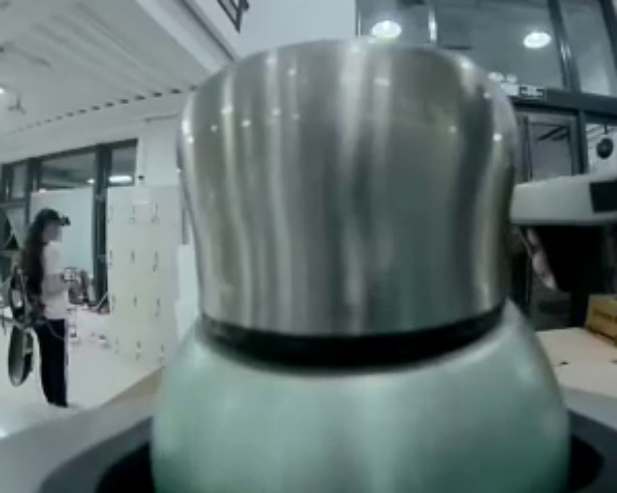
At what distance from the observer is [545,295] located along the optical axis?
9.530ft

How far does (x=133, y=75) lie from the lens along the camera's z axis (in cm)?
275.2

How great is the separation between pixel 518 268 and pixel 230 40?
11.936 ft

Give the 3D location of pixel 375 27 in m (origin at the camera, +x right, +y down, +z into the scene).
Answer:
(0.723, -2.591, 3.153)

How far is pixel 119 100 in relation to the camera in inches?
129.88

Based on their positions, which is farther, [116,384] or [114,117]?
[114,117]

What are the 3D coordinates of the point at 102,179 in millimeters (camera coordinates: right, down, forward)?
(-2843, -900, 3935)

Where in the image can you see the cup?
[363, 417]

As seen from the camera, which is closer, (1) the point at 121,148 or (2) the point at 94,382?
(2) the point at 94,382

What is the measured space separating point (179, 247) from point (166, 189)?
0.58 metres

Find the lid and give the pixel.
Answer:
(348,179)

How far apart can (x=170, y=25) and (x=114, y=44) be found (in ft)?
2.94

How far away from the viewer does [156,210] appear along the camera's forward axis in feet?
9.61

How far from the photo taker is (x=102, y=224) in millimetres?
3980

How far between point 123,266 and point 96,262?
136.4 cm

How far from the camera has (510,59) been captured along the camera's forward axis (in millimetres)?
2887

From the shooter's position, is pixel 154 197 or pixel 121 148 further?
pixel 121 148

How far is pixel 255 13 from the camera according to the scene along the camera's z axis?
10.169 ft

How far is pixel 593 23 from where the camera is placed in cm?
260.4
